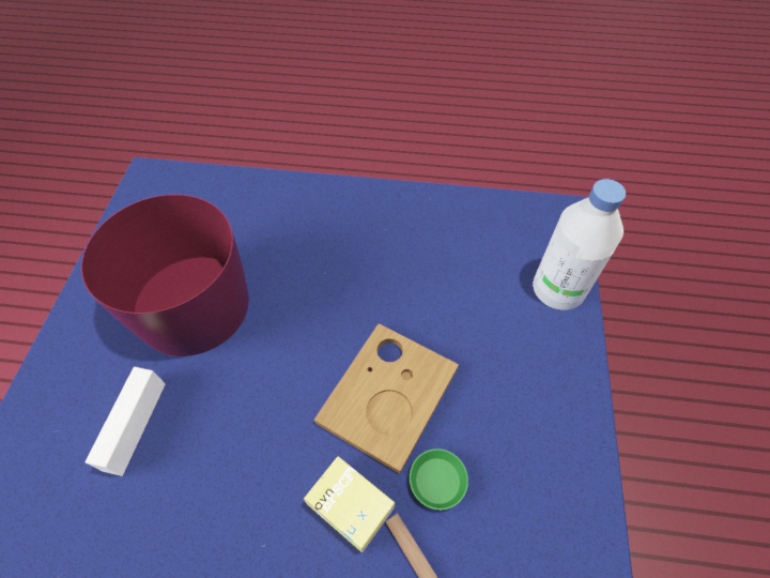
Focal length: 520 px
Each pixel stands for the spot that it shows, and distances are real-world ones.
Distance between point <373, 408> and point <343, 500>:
10.0 cm
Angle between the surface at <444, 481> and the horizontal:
0 degrees
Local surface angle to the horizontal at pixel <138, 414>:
89 degrees
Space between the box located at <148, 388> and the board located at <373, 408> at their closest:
17.4 cm
